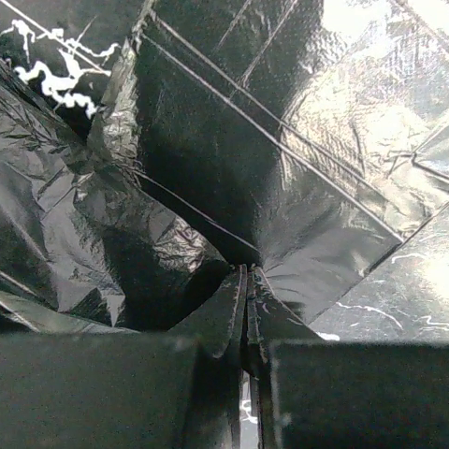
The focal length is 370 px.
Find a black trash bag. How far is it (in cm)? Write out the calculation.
Location: (267, 172)
Endpoints: (140, 18), (404, 238)
Span in pixels = sqrt((404 - 140)^2 + (238 - 18)^2) = 344 px
Real span: about 11.7 cm
Distance from the camera = focal length * real span / span in pixels = 370 * 11.7 / 344 = 12.6 cm
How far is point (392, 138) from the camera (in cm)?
11.8
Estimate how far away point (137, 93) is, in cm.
11.1
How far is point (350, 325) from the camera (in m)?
0.169
